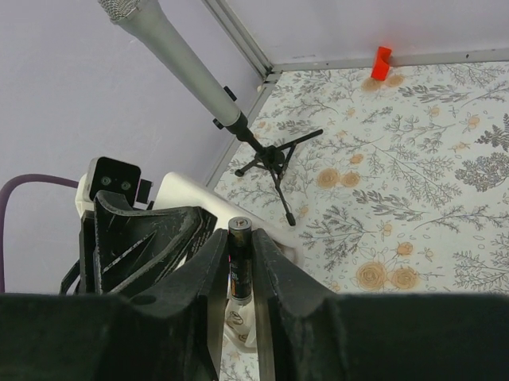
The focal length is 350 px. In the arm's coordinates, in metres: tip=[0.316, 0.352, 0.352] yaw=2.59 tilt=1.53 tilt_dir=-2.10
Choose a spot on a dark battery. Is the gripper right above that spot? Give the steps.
Dark battery: at (240, 242)
Spot straight below the gripper: (420, 364)
Gap right in the picture ≈ 0.007 m (measured in the arm's xy plane; from this camera angle, the point appears left of the landing spot)
Gap up in the picture ≈ -0.010 m (measured in the arm's xy plane; from this camera angle, the point appears above the landing spot)
Picture right, in the arm's axes = (cos(yaw), sin(yaw)) = (cos(2.59), sin(2.59)) = (-0.852, 0.524)
Picture up, in the arm's axes = (-sin(yaw), cos(yaw)) = (-0.524, -0.852)
Move = gap right × picture right + gap up × picture up = 0.007 × (-0.852, 0.524) + (-0.010) × (-0.524, -0.852) = (-0.001, 0.012) m
New position = tip + move = (0.316, 0.352) + (-0.001, 0.012) = (0.315, 0.364) m
Length of the move = √((-0.001)² + 0.012²) = 0.012 m
Lined up (within 0.02 m)? 0.012 < 0.02, so yes
